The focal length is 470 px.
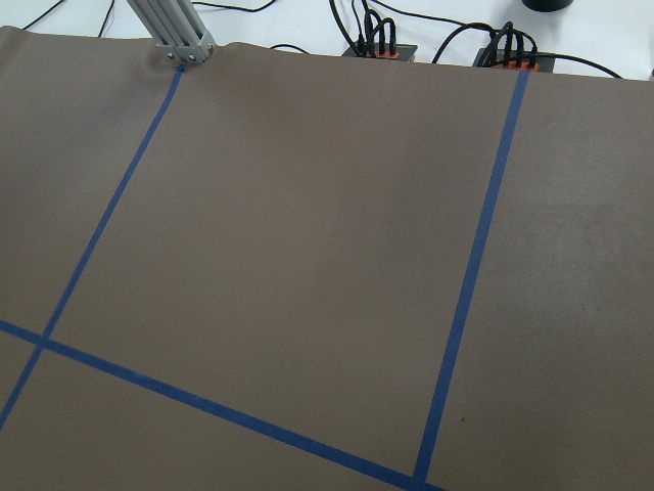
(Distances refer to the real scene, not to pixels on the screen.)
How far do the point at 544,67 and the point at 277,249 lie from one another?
391 mm

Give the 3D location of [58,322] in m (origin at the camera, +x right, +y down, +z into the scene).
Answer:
(-0.280, 0.082, 0.490)

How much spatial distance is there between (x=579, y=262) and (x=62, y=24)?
0.951 metres

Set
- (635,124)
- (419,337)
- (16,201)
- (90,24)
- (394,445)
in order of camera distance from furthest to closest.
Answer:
1. (90,24)
2. (16,201)
3. (635,124)
4. (419,337)
5. (394,445)

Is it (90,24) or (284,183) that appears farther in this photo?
(90,24)

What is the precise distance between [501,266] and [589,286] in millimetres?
68

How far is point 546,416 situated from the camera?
0.351 meters

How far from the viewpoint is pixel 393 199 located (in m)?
0.454

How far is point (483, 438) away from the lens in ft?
1.166

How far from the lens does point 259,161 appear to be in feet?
1.678

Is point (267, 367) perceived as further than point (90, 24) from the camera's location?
No

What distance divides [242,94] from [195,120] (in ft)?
0.208

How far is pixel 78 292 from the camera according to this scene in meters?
0.500

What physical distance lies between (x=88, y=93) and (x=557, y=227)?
1.934ft

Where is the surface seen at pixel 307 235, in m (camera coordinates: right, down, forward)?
(-0.020, -0.008, 0.461)

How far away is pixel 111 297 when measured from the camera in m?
0.487

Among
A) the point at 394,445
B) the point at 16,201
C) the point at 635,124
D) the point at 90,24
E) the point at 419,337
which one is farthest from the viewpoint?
the point at 90,24

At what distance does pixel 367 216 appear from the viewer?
1.488 ft

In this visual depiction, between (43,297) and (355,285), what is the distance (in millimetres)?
342

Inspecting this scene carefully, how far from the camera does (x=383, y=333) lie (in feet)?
1.329

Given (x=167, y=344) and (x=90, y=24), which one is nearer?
(x=167, y=344)

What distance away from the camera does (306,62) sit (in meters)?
0.552

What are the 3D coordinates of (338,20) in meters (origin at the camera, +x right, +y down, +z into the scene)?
(0.017, -0.322, 0.680)
